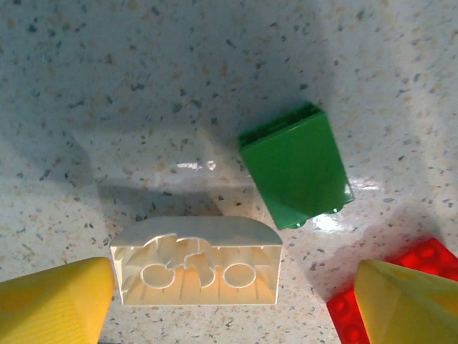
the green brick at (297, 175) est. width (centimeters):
3
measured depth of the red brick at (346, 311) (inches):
5
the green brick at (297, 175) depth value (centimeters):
10
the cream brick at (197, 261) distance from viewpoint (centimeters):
12
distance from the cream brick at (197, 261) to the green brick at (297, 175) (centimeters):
5
